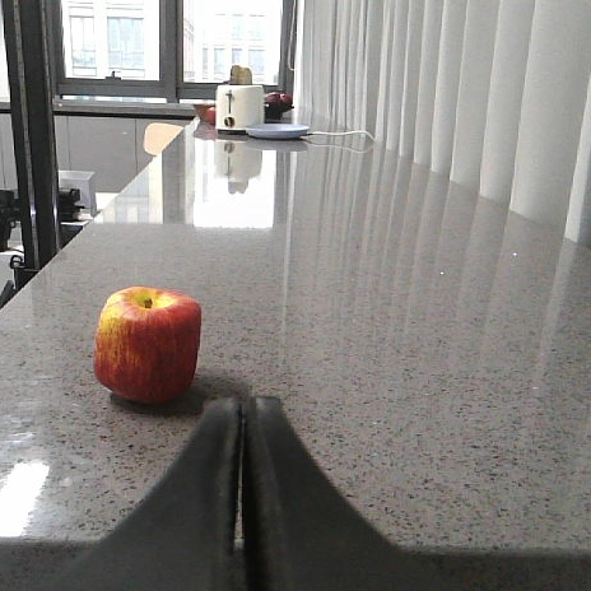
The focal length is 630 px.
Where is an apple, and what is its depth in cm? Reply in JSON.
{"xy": [148, 334], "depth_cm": 36.8}
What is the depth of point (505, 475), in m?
0.338
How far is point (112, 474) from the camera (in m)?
0.326
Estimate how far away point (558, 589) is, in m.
0.289
